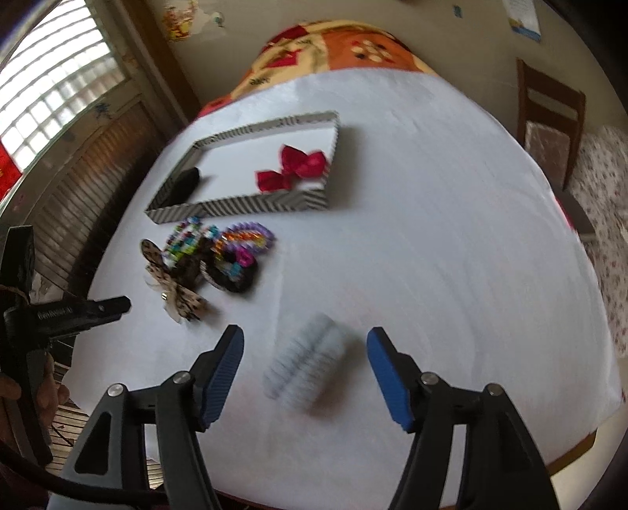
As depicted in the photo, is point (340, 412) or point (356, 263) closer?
point (340, 412)

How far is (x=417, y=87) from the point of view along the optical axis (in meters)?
0.373

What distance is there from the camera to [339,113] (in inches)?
16.00

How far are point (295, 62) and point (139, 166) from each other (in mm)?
567

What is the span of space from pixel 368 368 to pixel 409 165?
0.915 feet

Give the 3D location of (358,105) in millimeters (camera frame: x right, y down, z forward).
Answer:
(113, -330, 399)

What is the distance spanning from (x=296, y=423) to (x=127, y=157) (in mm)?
803

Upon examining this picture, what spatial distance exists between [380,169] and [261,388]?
12.35 inches

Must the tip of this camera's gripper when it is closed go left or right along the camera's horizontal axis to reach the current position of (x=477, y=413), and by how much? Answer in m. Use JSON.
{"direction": "right", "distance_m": 0.059}

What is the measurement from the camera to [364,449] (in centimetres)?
15.5

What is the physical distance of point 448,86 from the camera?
35.7 cm

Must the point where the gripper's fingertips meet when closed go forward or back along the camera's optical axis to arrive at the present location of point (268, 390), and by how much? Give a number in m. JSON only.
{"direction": "forward", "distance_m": 0.040}

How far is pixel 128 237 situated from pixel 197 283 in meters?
0.273

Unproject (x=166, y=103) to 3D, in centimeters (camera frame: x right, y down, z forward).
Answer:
(-51.3, -61.5, 63.5)

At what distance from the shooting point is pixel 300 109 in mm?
424

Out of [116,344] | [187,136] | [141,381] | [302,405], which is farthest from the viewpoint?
[187,136]

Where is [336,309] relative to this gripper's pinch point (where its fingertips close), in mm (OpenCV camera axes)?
(31, 3, 98)

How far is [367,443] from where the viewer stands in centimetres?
15.7

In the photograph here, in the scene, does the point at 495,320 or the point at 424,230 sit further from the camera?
the point at 424,230

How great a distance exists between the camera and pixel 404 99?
37.8 centimetres

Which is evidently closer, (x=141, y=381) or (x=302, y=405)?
(x=302, y=405)

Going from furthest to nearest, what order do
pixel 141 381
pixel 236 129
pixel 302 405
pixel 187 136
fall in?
pixel 187 136 > pixel 236 129 > pixel 141 381 > pixel 302 405

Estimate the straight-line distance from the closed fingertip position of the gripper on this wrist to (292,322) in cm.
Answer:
10.4

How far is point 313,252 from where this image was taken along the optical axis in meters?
0.267

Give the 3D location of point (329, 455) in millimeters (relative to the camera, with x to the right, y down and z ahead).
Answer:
(22, 161, 159)

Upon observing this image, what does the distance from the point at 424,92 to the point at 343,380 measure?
0.560 meters

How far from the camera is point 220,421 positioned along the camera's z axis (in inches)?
7.63
